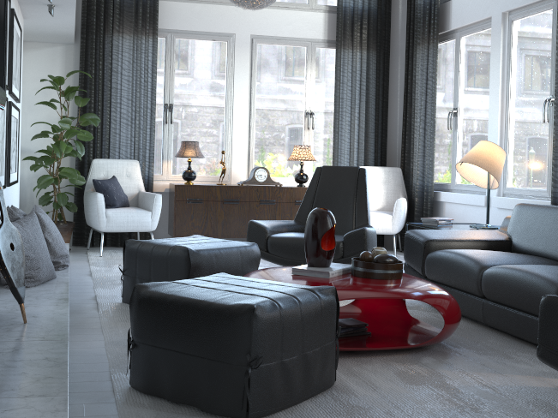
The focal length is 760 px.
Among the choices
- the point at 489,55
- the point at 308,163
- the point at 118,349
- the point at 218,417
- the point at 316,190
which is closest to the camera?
the point at 218,417

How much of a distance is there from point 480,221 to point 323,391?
400cm

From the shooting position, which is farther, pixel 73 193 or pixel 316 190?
pixel 73 193

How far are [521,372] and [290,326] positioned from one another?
44.3 inches

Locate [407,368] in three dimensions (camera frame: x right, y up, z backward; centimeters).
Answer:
(51, -64, -312)

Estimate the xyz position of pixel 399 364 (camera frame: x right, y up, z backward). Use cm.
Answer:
(49, -64, -318)

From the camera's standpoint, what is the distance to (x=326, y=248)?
12.2ft

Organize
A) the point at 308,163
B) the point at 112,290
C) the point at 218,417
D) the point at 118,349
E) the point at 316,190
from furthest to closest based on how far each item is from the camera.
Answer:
the point at 308,163
the point at 316,190
the point at 112,290
the point at 118,349
the point at 218,417

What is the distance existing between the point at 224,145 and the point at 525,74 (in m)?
2.88

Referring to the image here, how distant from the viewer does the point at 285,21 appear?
748 centimetres

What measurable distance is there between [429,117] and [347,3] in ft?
4.74

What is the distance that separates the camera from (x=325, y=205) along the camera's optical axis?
5349 millimetres

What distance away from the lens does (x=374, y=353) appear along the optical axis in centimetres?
337

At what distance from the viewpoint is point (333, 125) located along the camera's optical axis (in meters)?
7.56

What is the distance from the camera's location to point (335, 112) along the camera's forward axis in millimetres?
7540

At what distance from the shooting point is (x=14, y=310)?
3268mm

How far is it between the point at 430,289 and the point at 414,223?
2.17 m

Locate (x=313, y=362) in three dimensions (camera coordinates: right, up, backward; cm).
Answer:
(12, -53, -268)

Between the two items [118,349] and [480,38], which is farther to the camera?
[480,38]

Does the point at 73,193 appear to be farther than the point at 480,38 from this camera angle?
Yes

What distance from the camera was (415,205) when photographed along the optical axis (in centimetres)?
722

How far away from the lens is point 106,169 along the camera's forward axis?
22.3ft

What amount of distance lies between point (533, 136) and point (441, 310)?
9.65 feet
